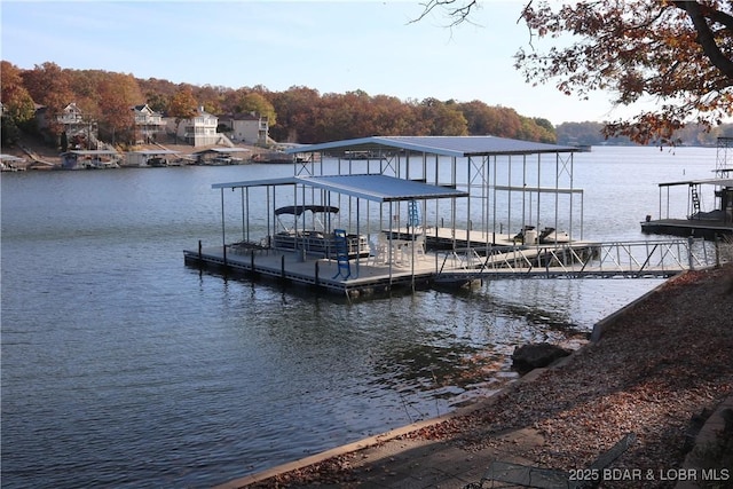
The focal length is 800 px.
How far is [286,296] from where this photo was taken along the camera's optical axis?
2648 centimetres

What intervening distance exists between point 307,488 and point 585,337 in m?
12.2

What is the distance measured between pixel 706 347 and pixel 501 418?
470 cm

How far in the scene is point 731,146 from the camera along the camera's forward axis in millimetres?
58250

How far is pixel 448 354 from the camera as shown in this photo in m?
19.2

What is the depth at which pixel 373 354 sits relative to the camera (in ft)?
63.3

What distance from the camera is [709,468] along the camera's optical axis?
780cm

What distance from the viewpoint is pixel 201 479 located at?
39.9ft

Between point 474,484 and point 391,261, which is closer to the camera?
point 474,484

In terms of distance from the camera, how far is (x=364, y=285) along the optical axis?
1027 inches

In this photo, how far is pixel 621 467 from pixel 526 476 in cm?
118

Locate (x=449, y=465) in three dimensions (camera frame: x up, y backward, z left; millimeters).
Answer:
(-2835, -10242, -1065)

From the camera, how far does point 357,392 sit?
16.3 m

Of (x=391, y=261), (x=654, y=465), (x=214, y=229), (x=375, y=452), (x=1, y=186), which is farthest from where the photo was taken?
(x=1, y=186)

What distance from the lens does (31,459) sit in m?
13.2

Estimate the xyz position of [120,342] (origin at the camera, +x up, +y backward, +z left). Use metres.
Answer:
(-2.51, -20.36, 6.26)

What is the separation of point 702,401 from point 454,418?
3.70m

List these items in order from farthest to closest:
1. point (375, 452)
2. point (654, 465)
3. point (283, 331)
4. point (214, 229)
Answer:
1. point (214, 229)
2. point (283, 331)
3. point (375, 452)
4. point (654, 465)

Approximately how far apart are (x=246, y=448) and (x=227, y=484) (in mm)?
3069

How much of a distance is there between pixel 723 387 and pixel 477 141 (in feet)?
67.5

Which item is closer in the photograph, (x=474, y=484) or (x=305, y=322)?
(x=474, y=484)

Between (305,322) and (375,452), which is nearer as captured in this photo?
(375,452)

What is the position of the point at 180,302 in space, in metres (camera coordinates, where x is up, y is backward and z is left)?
(-1.86, -25.38, 5.91)
